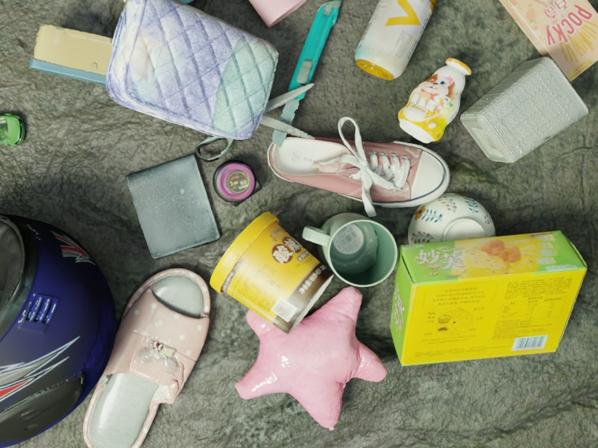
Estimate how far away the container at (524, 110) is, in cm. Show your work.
Edges: (477, 144), (567, 79)
True size across the view ≈ 14.3 cm
Apparent size = √((567 - 477)² + (144 - 79)²) = 111 px
Focal length ≈ 690 px
Distance from the camera = focal length · true size / apparent size = 690 · 14.3 / 111 = 88.9 cm
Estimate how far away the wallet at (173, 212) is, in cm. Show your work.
Edges: (160, 164), (187, 249)
True size across the view ≈ 11.9 cm
Apparent size = √((187 - 160)² + (249 - 164)²) = 89 px
Distance from the camera = focal length · true size / apparent size = 690 · 11.9 / 89 = 92.3 cm
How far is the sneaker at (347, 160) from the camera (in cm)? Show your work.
Edges: (286, 137), (437, 198)
True size across the view ≈ 20.8 cm
Apparent size = √((437 - 286)² + (198 - 137)²) = 163 px
Distance from the camera = focal length · true size / apparent size = 690 · 20.8 / 163 = 88.0 cm
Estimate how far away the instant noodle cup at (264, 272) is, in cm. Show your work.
Edges: (231, 243), (313, 305)
True size across the view ≈ 12.7 cm
Apparent size = √((313 - 231)² + (305 - 243)²) = 103 px
Distance from the camera = focal length · true size / apparent size = 690 · 12.7 / 103 = 85.1 cm
